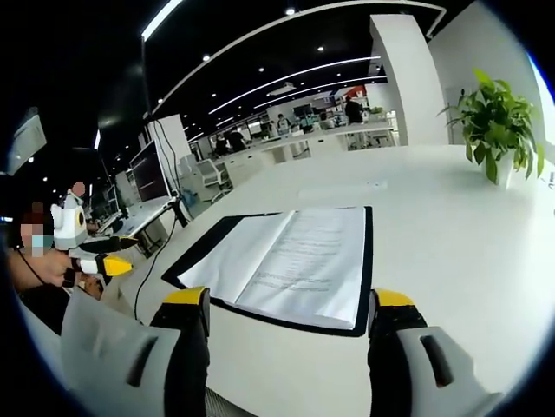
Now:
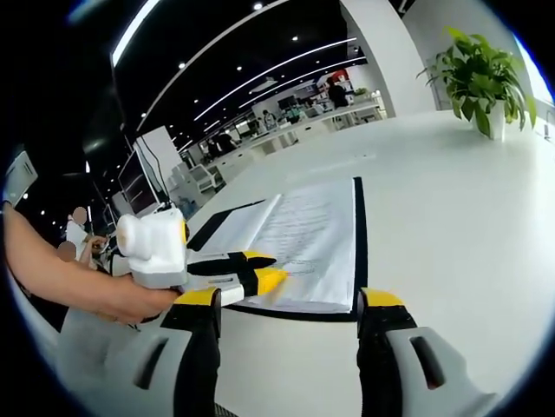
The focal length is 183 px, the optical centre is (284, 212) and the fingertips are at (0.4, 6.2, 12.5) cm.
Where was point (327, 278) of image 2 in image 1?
[336, 298]
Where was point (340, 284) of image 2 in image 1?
[347, 305]
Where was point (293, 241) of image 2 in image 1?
[306, 258]
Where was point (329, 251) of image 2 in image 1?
[339, 274]
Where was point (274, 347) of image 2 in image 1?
[285, 353]
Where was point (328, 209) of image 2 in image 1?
[340, 236]
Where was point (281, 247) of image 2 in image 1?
[294, 262]
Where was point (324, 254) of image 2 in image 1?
[335, 276]
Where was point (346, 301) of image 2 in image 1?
[351, 320]
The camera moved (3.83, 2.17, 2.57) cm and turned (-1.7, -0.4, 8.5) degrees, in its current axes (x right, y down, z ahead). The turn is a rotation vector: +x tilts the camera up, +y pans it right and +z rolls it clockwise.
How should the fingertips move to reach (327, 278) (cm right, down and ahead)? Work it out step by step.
Match in image 1: (336, 298)
Lens distortion: too large to triangulate
Depth by eye ~ 19.1 cm
Right of the camera ~ 4.7 cm
Down from the camera ~ 7.4 cm
Offset = (right, down, depth) - fingertips = (4.7, 7.4, 19.1) - (0.4, 6.2, 12.5) = (4.3, 1.2, 6.6) cm
Would closing now pinch that exact spot? no
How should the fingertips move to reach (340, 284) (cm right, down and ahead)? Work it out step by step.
Match in image 1: (347, 305)
Lens distortion: too large to triangulate
Depth by eye ~ 17.7 cm
Right of the camera ~ 5.9 cm
Down from the camera ~ 7.6 cm
Offset = (right, down, depth) - fingertips = (5.9, 7.6, 17.7) - (0.4, 6.2, 12.5) = (5.5, 1.4, 5.2) cm
Would closing now pinch that exact spot? no
